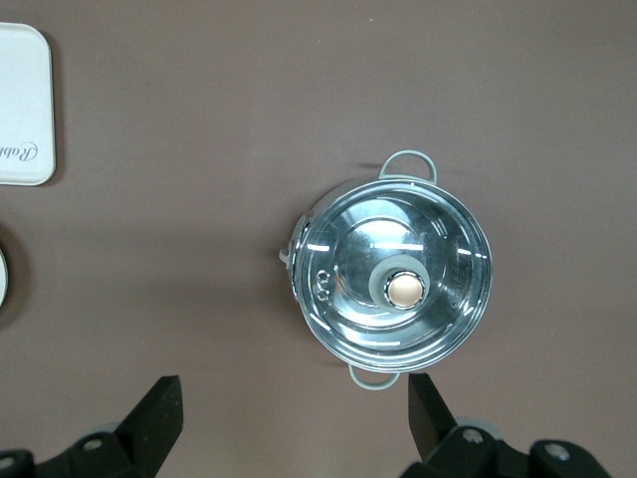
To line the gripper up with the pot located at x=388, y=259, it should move nine centimetres right and one centimetre up.
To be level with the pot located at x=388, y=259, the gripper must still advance twenty-seven centimetres.
